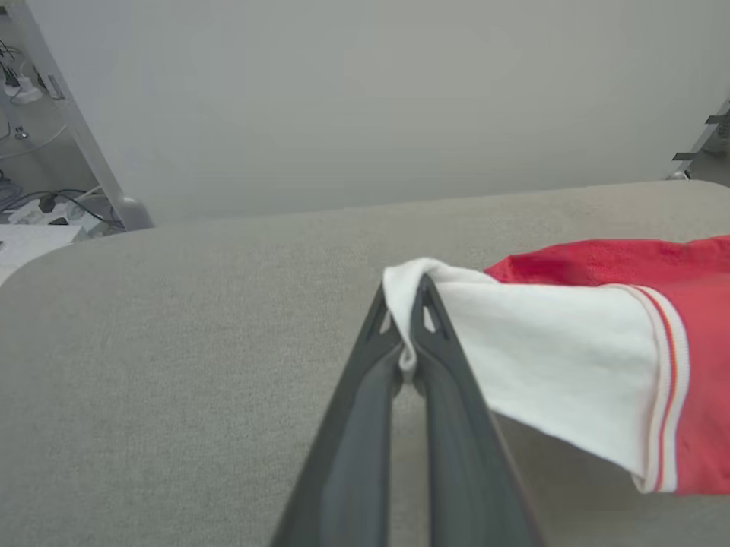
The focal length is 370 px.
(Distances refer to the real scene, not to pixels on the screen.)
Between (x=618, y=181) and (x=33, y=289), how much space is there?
1.042 meters

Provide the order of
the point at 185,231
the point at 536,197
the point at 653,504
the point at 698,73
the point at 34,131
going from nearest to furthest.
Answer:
the point at 653,504 → the point at 185,231 → the point at 536,197 → the point at 698,73 → the point at 34,131

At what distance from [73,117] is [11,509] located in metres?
0.528

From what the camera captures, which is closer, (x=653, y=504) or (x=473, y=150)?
(x=653, y=504)

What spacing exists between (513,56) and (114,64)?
58.6cm

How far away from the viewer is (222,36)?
0.497m

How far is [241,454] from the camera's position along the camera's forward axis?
0.284 meters

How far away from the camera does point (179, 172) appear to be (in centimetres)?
64.7

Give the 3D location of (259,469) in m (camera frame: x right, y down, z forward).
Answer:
(-0.076, 0.143, 0.277)

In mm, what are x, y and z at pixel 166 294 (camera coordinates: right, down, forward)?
(-197, 20, 381)

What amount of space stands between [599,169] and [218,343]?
0.829m

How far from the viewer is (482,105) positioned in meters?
0.620

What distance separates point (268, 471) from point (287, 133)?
51.2 cm

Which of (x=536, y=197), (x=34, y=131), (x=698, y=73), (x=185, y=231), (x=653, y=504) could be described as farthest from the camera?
(x=34, y=131)

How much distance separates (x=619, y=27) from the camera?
542 mm

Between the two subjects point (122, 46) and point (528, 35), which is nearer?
point (122, 46)

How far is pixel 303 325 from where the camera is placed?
355mm

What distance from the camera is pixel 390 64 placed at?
1.803ft

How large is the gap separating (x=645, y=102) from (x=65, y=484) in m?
0.971

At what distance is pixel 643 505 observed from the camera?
0.263 meters

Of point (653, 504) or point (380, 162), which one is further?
point (380, 162)

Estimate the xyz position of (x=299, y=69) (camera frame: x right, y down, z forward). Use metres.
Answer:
(-0.096, -0.302, 0.542)

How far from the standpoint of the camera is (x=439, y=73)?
22.39 inches
